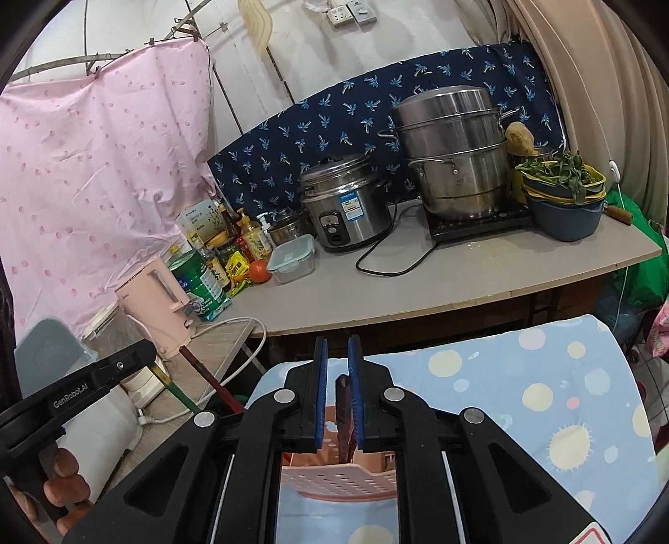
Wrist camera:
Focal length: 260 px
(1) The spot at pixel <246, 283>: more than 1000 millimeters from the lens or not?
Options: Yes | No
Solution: No
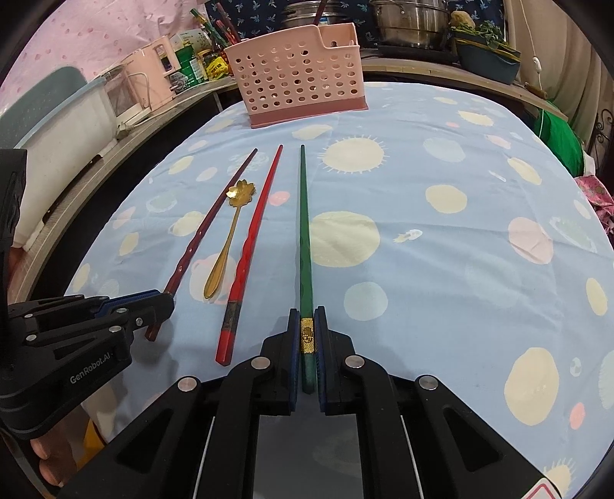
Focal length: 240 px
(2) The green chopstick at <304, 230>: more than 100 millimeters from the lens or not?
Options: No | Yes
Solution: Yes
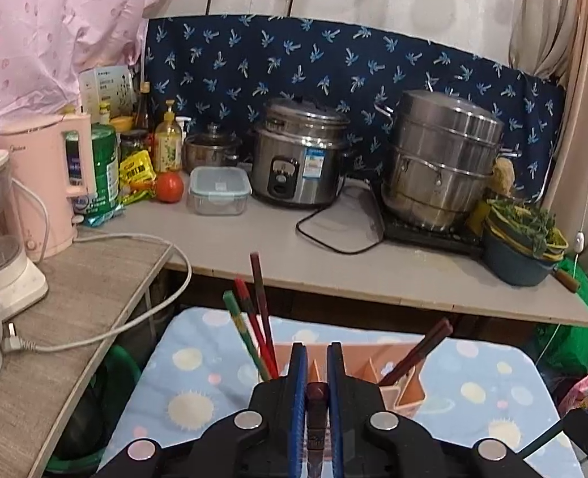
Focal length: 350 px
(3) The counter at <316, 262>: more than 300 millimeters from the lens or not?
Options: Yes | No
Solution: Yes
